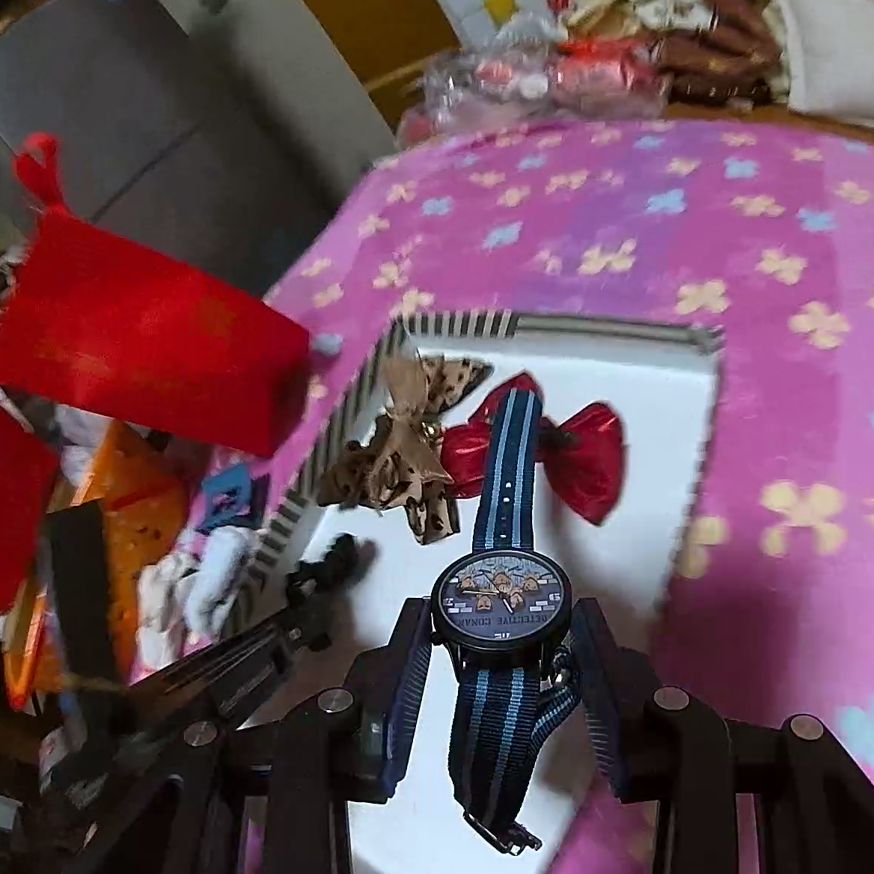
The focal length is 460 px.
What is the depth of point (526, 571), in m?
0.12
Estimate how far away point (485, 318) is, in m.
0.28
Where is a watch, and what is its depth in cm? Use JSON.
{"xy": [502, 604], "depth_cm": 11.0}
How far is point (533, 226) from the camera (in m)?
0.37
